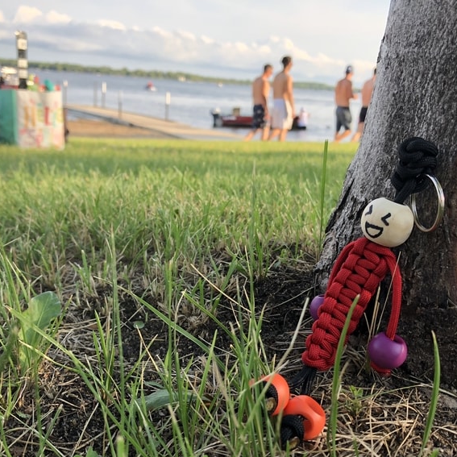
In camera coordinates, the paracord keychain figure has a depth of 0.331 metres.
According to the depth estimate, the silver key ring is 0.316 metres from the camera.
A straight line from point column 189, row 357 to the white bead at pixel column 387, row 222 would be 0.118 metres long.
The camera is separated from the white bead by 0.322 metres.
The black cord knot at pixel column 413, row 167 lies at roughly 0.322 metres from the camera.
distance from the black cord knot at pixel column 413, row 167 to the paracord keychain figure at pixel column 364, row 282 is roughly 0.053 metres
